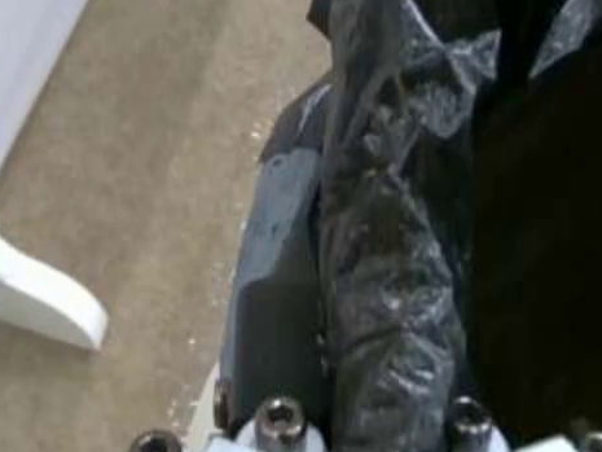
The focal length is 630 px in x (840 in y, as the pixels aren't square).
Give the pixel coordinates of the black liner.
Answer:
(390, 323)

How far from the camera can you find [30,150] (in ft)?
1.98

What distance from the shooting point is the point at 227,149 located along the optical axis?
642 mm

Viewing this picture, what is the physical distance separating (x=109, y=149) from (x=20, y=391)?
0.20m

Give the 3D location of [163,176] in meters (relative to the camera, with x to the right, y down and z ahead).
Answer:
(-0.134, -0.035, 0.615)

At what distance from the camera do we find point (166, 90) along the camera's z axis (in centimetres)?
66.4

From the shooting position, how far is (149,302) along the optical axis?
0.55m

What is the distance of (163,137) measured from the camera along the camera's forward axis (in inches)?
25.05

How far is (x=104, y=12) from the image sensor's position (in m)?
0.70

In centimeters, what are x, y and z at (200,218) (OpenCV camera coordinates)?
(-9.7, -0.5, 60.0)

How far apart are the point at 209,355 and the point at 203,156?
166 mm

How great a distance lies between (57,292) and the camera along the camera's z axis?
49.7 centimetres

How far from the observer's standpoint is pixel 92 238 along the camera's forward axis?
1.879 feet

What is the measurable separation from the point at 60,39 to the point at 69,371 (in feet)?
0.88

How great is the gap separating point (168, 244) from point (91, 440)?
15.3cm
